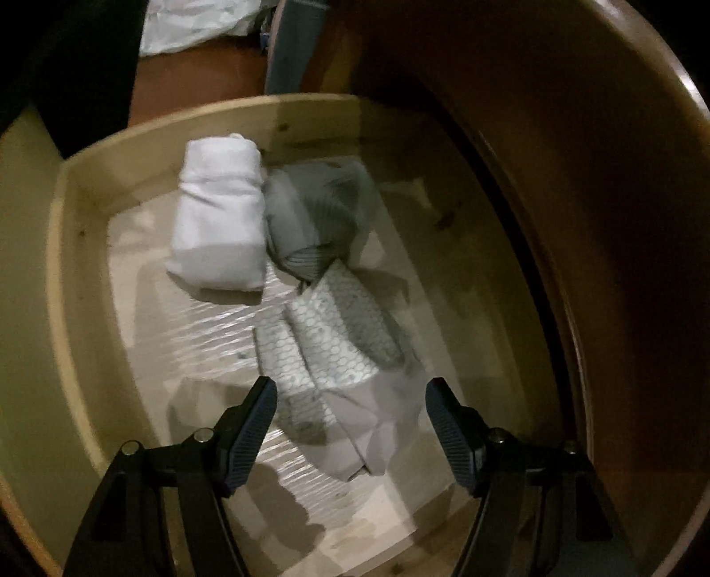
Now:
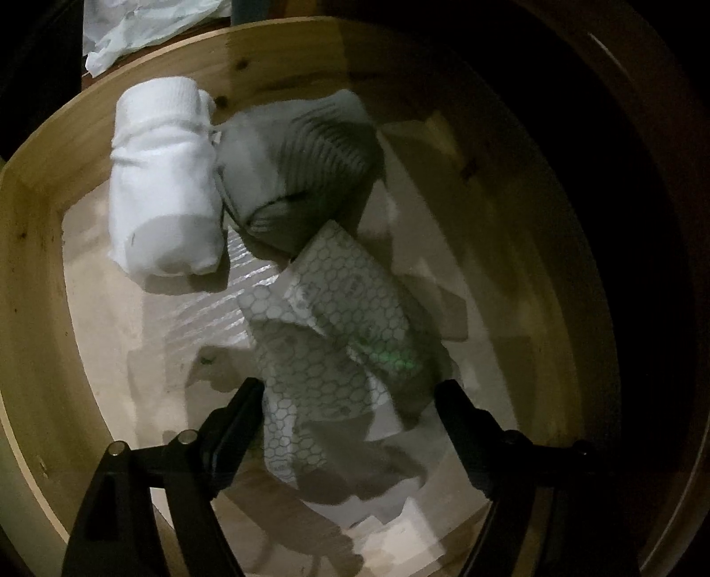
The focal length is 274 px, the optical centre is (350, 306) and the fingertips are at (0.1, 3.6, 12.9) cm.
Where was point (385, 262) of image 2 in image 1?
[374, 291]
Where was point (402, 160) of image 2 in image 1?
[390, 214]
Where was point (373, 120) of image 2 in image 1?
[374, 182]
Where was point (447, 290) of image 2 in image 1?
[418, 316]
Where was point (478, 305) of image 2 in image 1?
[441, 329]
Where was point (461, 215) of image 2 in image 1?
[430, 261]
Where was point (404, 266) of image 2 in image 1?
[386, 295]
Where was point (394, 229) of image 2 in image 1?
[381, 267]
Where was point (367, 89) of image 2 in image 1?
[370, 153]
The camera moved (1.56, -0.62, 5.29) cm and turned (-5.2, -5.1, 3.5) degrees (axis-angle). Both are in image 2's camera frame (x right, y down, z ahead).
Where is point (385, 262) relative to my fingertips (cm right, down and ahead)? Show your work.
Match in image 1: (374, 291)
Lens distortion: too large to triangulate
Estimated depth ≈ 13.6 cm
Right of the camera = (x - centre x) * depth / focal length = (385 - 350) * 13.6 / 274 = 1.7 cm
Down from the camera = (y - centre y) * depth / focal length = (262 - 306) * 13.6 / 274 = -2.2 cm
From the fingertips = (right, down, depth) - fingertips = (1.7, -2.2, 13.6) - (0.1, 3.6, 12.9) = (1.6, -5.8, 0.7) cm
Is that point where the fingertips would close? no
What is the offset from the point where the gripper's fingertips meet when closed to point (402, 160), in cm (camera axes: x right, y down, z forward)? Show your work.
Match in image 1: (390, 214)
Lens distortion: too large to triangulate
Estimated depth ≈ 14.7 cm
Right of the camera ≈ 3.2 cm
Down from the camera ≈ -8.9 cm
From the fingertips = (right, down, depth) - fingertips = (3.2, -8.9, 14.7) - (0.1, 3.6, 12.9) = (3.1, -12.5, 1.8) cm
Is that point where the fingertips would close? no
